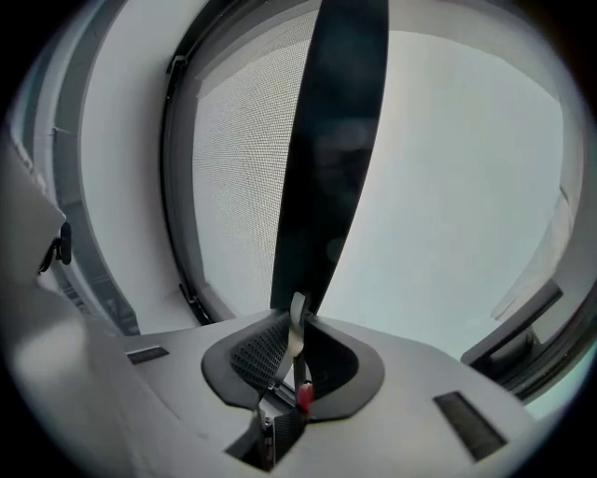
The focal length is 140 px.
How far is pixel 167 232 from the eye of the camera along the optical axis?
42.7cm

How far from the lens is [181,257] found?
1.505ft

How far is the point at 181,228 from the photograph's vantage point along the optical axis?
0.418 metres

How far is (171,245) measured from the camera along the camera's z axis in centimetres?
45.4

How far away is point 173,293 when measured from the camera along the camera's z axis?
51.9 cm
